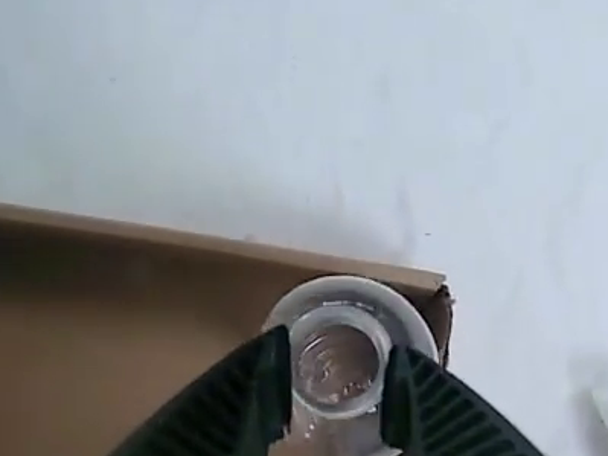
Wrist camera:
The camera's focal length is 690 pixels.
what is distance of the open cardboard box @ (92,351) to the camera
243 mm
Depth to the surface at (238,165), please.
245 mm
From where this photo was taken, how far away is the surface at (567,136)?
229 mm
what depth is the surface at (230,343) at
237 mm
Any idea how far the surface at (162,180) is from the open cardboard box @ (92,351)?
63 mm
Taking depth into account, what's the distance between the surface at (567,136) and the surface at (147,40)?
151 mm
how far apart the surface at (95,330) and the surface at (238,165)
75 mm
